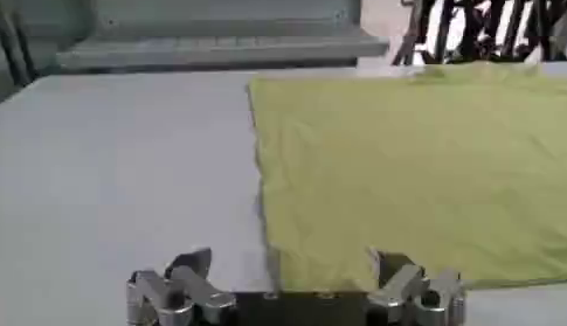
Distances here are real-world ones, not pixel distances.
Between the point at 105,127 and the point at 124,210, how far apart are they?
0.175 m

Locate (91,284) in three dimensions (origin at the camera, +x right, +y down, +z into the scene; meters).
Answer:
(-0.115, 0.073, 0.226)

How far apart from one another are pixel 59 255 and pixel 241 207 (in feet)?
0.424

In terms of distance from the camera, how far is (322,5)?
1.359m

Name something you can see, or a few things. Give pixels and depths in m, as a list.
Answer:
- table (45, 177): 0.334 m
- T-shirt (454, 165): 0.360 m

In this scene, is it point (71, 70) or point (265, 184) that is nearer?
point (265, 184)

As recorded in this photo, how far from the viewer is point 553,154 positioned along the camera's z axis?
14.95 inches

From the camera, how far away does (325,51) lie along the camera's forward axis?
1079mm

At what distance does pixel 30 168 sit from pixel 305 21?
1169 mm

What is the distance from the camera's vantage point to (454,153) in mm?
381

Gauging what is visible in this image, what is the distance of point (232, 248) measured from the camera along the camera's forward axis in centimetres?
25.8

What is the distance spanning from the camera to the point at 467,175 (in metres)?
0.346

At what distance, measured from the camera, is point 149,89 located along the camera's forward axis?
0.547m

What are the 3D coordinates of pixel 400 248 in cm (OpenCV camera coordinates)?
(7.8, 5.7, 26.1)

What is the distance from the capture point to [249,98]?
20.29 inches

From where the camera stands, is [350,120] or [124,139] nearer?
[124,139]

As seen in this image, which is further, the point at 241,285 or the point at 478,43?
the point at 478,43

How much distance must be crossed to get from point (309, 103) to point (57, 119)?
30.7cm
